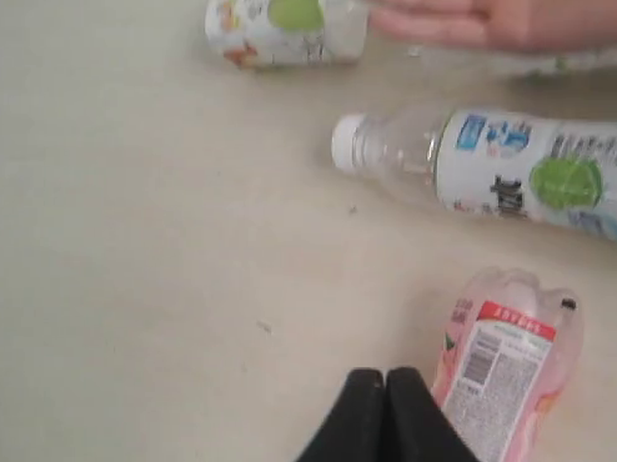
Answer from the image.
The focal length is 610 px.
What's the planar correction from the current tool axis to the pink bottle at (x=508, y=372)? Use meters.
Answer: 0.060 m to the right, then 0.083 m down
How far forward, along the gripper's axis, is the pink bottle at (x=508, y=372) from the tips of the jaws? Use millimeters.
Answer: About 147 mm
